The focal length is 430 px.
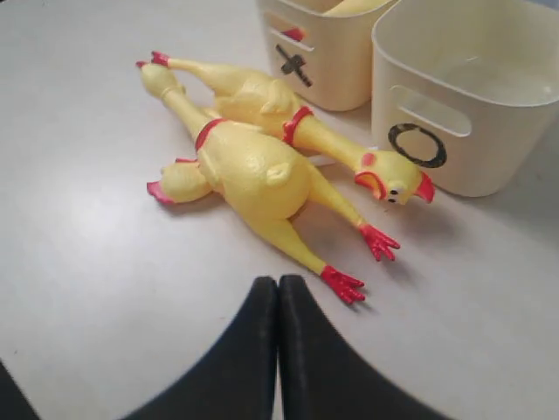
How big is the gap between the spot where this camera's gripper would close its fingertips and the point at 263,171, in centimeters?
26.9

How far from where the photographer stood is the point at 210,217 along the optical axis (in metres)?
0.47

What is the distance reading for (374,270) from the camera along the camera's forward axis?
419 millimetres

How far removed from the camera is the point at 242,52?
0.64 m

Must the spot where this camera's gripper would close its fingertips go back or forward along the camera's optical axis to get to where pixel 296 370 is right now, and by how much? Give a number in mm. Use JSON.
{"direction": "back", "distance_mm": 46}

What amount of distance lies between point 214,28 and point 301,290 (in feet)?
2.15

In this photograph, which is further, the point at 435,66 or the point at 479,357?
the point at 435,66

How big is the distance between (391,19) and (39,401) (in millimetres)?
480

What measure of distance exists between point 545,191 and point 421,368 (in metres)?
0.24

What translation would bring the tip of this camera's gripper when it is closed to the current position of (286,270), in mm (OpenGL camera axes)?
(8, -46, -305)

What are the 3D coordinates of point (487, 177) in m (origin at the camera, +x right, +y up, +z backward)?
(0.204, 0.014, -0.422)

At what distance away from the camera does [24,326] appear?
41.5cm

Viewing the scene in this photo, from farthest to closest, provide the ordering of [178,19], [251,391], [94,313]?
[178,19] > [94,313] > [251,391]

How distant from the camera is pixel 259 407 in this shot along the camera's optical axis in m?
0.06

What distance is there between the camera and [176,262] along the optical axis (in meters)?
0.44

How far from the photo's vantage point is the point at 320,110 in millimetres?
554

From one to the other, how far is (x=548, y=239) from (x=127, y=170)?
46.1cm

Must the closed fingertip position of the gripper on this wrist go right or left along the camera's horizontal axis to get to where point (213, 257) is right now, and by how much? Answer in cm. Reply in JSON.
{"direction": "left", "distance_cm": 6.6}

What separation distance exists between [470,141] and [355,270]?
0.16 metres

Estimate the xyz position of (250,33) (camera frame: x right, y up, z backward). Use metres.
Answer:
(-0.043, 0.244, -0.670)

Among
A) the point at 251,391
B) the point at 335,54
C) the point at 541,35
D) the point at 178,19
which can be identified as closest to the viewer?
the point at 251,391

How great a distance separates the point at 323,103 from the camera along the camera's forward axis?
1.775ft

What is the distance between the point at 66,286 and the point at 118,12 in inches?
20.07

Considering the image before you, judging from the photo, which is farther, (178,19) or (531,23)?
(178,19)

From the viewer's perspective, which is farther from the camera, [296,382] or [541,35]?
[541,35]

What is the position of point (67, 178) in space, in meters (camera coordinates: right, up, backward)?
(-0.254, 0.015, -0.523)

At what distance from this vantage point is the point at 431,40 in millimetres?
528
